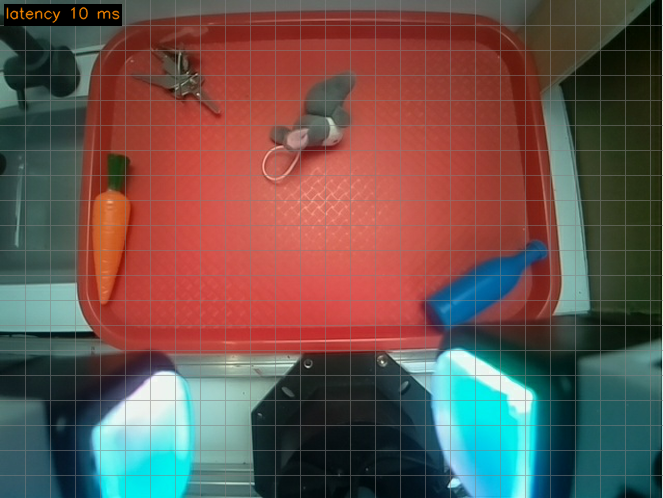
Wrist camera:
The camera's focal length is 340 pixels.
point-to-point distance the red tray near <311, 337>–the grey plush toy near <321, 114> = 7.5 inches
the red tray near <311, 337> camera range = 11.3 inches
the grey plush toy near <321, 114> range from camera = 11.6 inches
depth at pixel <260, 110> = 12.3 inches
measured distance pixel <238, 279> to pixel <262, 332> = 2.0 inches
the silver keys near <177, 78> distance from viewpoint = 12.3 inches
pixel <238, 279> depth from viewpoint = 11.8 inches
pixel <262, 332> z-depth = 11.5 inches
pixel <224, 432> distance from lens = 11.8 inches
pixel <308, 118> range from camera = 11.5 inches
